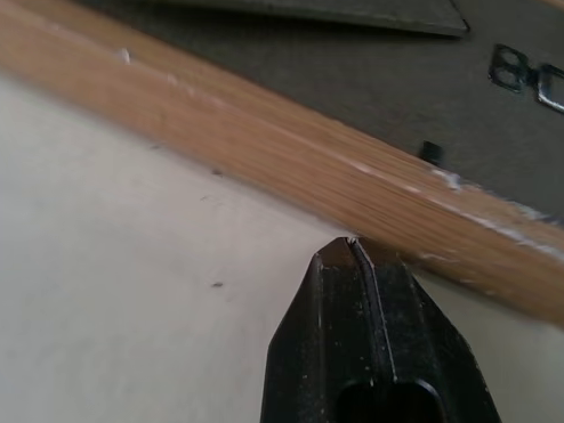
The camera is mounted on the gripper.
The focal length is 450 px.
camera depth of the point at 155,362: 0.09 metres
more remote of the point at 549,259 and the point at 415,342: The point at 549,259
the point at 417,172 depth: 0.09 metres
